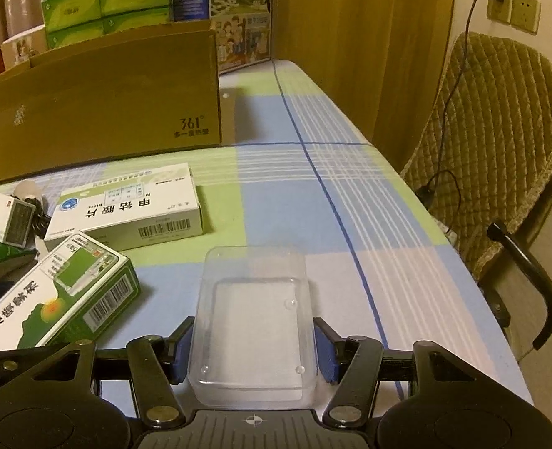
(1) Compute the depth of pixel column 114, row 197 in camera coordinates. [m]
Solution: 0.225
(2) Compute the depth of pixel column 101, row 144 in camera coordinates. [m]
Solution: 0.306
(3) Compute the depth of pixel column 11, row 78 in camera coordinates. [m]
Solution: 0.216
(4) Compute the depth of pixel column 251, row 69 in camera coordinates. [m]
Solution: 0.620
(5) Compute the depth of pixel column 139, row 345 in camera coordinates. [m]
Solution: 0.083
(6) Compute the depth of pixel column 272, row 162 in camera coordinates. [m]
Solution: 0.321
